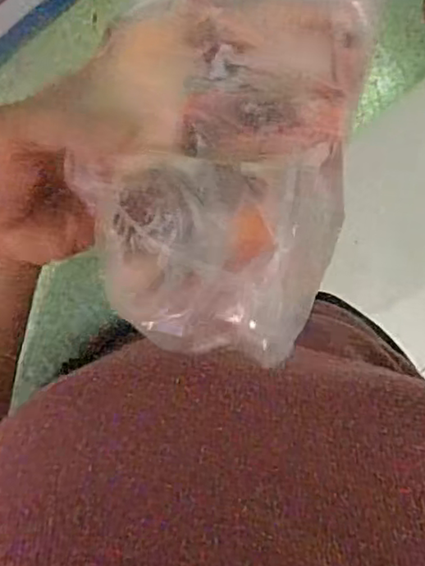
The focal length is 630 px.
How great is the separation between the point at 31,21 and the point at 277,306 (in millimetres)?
309

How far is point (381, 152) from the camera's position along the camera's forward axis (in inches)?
47.65

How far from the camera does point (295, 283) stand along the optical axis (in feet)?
0.713

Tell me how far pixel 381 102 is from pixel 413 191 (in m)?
0.828

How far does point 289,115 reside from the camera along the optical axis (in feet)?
0.720

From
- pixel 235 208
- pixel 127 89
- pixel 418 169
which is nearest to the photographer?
pixel 235 208

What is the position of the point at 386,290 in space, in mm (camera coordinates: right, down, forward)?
(354, 16, 1266)

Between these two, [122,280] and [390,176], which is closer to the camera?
[122,280]

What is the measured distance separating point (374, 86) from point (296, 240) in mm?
258

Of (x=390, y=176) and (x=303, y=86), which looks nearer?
(x=303, y=86)

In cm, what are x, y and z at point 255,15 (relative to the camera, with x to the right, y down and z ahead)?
(1.6, -10.0, 22.8)

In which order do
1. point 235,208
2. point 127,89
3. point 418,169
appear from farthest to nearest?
point 418,169, point 127,89, point 235,208

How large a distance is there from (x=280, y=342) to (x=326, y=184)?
0.057 m

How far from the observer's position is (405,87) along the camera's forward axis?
0.428 meters

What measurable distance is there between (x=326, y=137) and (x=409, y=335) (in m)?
1.109

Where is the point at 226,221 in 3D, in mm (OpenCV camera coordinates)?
(5, -21, 213)

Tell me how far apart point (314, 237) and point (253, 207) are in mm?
25

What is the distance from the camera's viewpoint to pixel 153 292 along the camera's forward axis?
0.223 m

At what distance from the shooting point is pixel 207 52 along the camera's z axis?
0.236 m

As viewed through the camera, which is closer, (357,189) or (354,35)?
(354,35)

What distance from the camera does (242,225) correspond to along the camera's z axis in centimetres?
21.1

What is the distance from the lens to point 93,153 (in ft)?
0.816

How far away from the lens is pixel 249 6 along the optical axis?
0.230m
